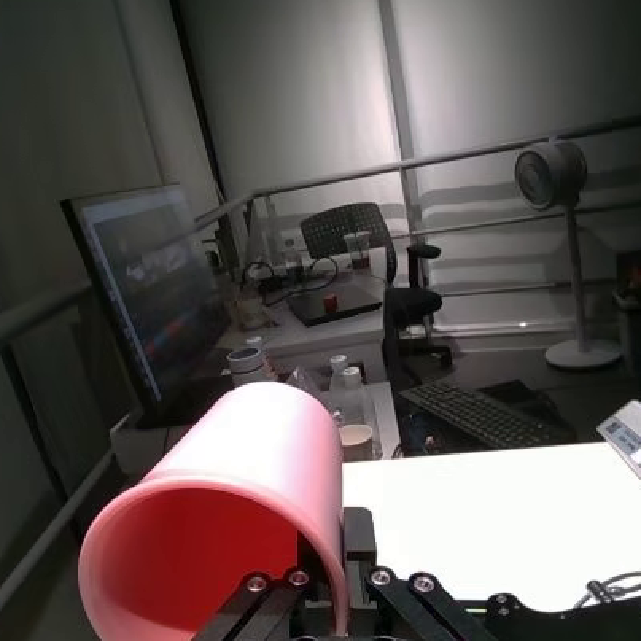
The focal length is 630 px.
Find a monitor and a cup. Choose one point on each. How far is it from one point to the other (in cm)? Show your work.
Monitor: pixel (139, 236), depth: about 115.2 cm
Cup: pixel (358, 438), depth: about 108.3 cm
Offset across the image: about 54.0 cm
Depth offset = 115.2 - 108.3 = 6.9 cm
Straight-line distance = sqrt(offset across the image^2 + depth offset^2) = sqrt(54.0^2 + 6.9^2) = 54.4 cm
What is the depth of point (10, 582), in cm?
92.3
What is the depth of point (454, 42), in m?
2.80
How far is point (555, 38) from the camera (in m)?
2.69
